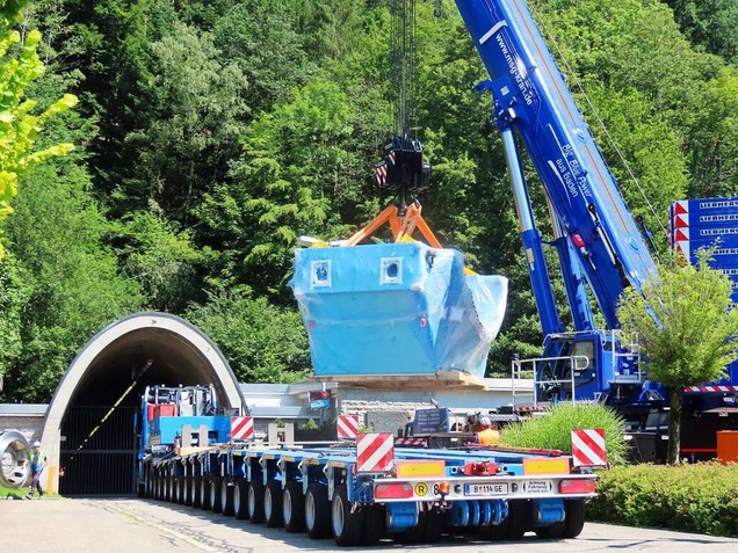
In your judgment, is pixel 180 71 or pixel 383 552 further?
pixel 180 71

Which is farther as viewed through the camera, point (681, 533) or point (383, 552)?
point (681, 533)

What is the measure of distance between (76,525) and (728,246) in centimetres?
1285

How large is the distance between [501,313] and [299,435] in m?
6.76

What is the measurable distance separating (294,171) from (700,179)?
20.3 meters

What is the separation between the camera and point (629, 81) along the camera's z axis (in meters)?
55.1

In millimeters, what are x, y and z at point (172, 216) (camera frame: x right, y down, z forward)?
(-9157, -2809, 51783)

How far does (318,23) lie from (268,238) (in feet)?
67.7

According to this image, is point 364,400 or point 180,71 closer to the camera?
point 364,400

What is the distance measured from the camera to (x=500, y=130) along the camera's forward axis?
24.1m

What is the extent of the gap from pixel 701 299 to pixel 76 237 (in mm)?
29923

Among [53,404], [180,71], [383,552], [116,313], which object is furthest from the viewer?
[180,71]

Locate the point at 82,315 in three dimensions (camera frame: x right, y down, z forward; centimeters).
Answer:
(-1064, 147, 4137)

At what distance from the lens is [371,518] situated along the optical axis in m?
12.8

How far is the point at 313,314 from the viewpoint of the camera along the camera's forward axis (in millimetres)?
30640

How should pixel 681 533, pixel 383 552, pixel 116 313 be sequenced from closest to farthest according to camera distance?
pixel 383 552, pixel 681 533, pixel 116 313

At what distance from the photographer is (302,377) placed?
42967 millimetres

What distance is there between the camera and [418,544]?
13.3 meters

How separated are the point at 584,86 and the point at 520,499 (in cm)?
4315

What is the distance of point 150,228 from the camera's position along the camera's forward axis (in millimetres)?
48439

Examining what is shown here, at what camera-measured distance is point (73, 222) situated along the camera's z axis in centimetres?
4288

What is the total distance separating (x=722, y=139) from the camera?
5497cm

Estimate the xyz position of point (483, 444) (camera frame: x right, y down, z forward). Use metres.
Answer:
(1.69, 2.49, 16.44)
